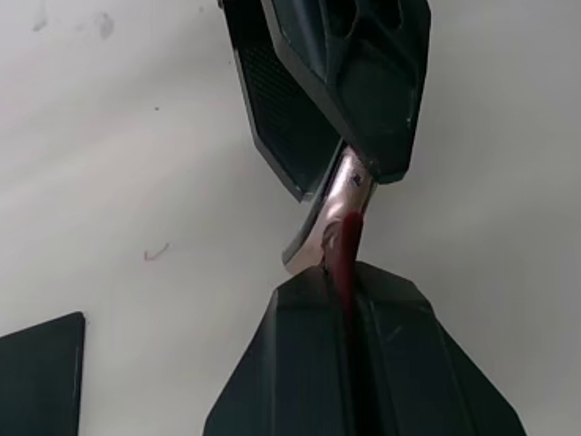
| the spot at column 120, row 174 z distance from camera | 271 millimeters. |
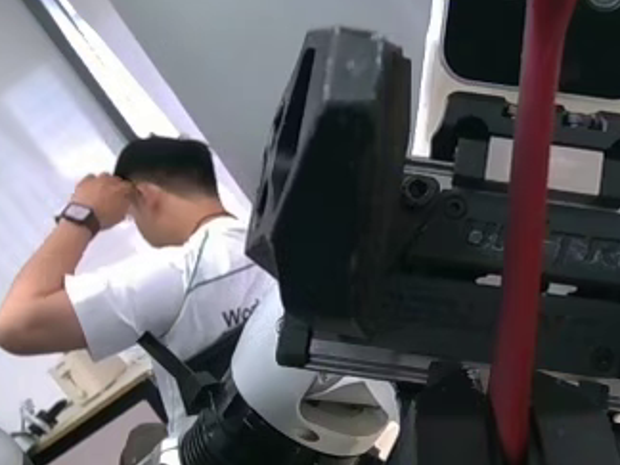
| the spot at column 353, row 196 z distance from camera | 86 millimeters. |
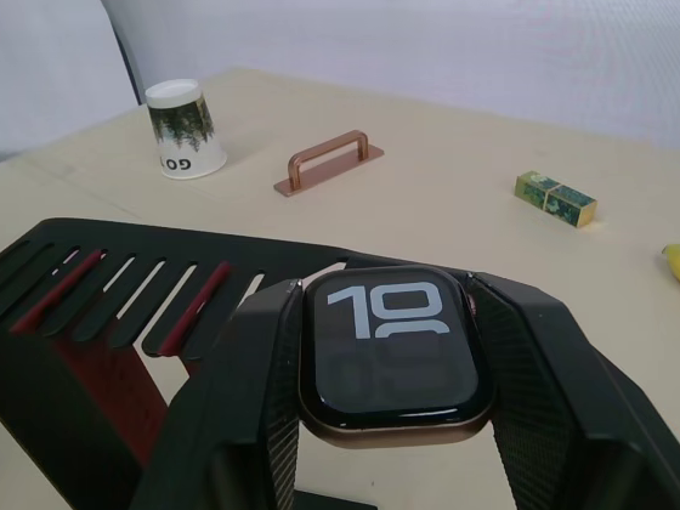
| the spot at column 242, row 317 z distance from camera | 78 millimeters. |
